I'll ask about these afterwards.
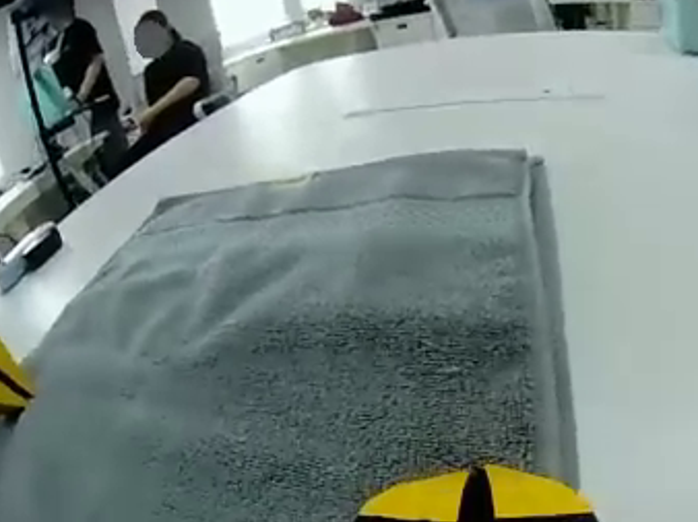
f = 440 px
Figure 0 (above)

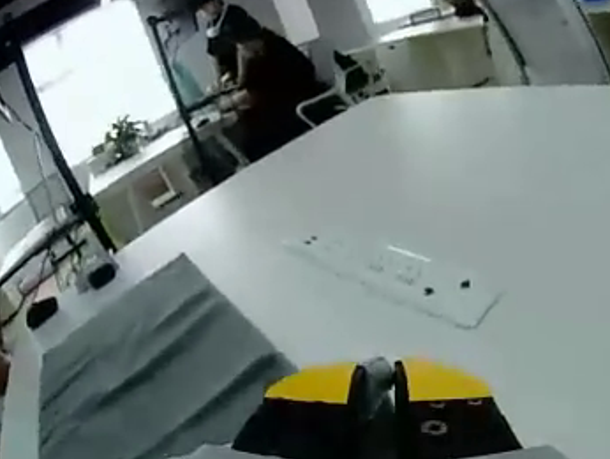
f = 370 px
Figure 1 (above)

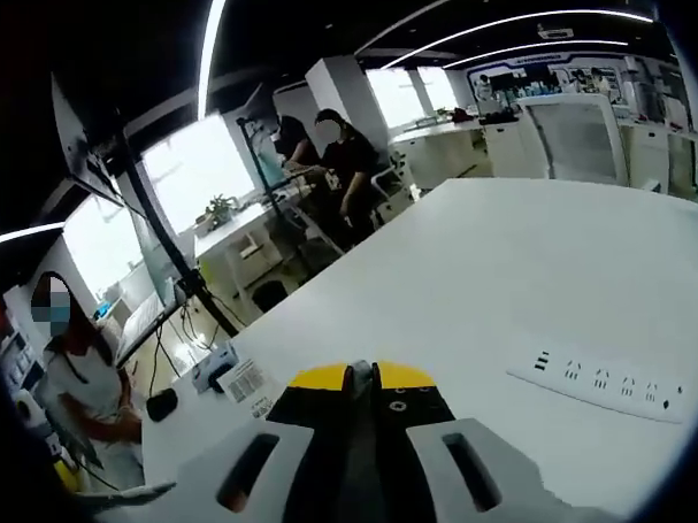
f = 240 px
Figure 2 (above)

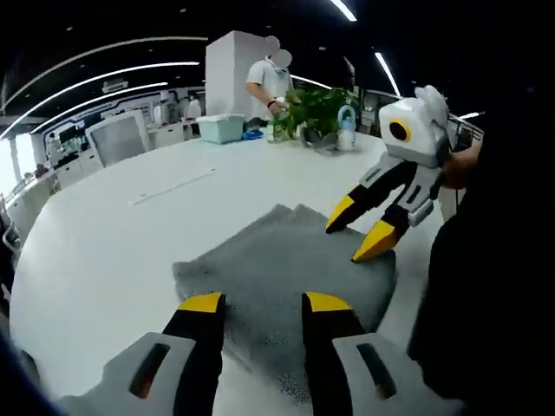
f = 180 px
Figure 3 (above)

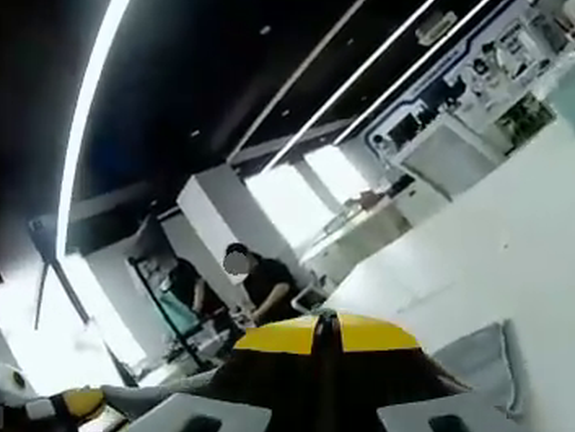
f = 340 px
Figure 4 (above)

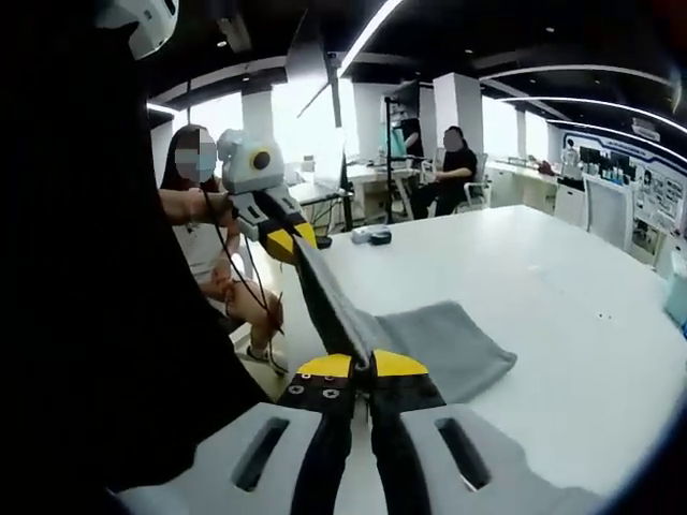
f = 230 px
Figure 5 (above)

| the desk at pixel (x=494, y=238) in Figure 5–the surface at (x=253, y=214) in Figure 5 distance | 681 mm |
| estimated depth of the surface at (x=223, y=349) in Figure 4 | 2335 mm |
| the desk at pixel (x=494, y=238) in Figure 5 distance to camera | 630 mm |
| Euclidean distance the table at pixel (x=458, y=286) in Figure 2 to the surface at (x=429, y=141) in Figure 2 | 2753 mm |
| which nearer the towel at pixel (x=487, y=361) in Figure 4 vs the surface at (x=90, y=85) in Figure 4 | the towel at pixel (x=487, y=361) in Figure 4 |
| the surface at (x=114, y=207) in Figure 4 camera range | 4159 mm |
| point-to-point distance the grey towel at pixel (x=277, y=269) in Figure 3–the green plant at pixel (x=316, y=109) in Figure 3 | 708 mm |
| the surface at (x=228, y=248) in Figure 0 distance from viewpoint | 276 mm |
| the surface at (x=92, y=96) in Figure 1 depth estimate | 3799 mm |
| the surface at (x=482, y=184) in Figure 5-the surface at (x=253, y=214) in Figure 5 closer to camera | the surface at (x=253, y=214) in Figure 5 |
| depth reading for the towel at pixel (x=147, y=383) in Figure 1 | 353 mm |
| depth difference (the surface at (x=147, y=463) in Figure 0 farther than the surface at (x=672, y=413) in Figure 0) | 46 mm |
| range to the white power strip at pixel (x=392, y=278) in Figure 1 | 355 mm |
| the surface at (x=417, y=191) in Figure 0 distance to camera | 262 mm |
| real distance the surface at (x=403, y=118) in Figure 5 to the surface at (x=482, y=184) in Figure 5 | 1030 mm |
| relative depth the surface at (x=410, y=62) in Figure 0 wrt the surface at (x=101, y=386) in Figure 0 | 529 mm |
